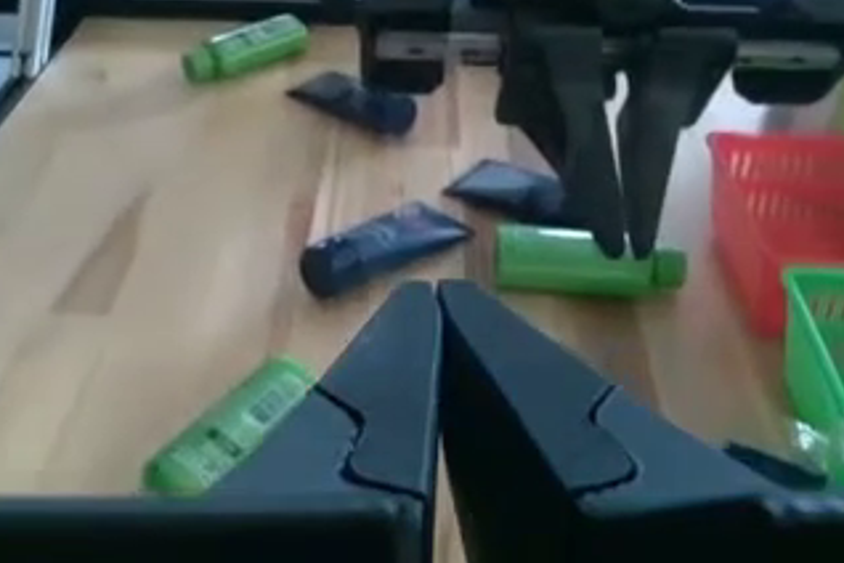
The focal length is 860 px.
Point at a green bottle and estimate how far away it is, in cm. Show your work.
Position in the image: (269, 41)
Edge pixels: (183, 70), (306, 29)
Span in pixels = sqrt((306 - 183)^2 + (70 - 29)^2) = 130 px
Physical span: about 10.3 cm
Distance = focal length * physical span / span in pixels = 860 * 10.3 / 130 = 68.1 cm
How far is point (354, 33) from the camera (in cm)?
70.9
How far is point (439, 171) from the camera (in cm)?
54.5
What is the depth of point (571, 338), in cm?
42.4
